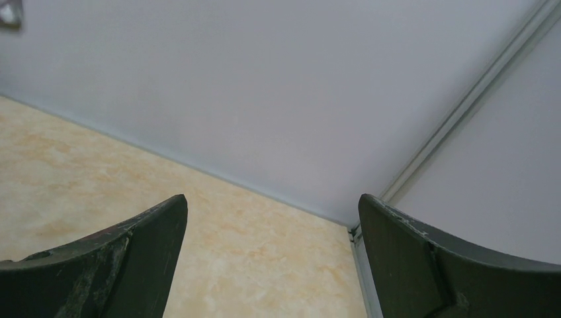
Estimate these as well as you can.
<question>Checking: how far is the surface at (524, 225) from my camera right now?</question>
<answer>approximately 399 mm</answer>
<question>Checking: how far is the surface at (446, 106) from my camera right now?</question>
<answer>approximately 600 mm</answer>
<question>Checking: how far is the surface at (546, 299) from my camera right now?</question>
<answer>approximately 49 mm</answer>
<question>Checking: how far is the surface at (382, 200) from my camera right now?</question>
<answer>approximately 709 mm</answer>
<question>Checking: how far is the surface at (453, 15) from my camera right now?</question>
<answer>approximately 514 mm</answer>
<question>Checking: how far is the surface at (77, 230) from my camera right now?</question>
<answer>approximately 426 mm</answer>
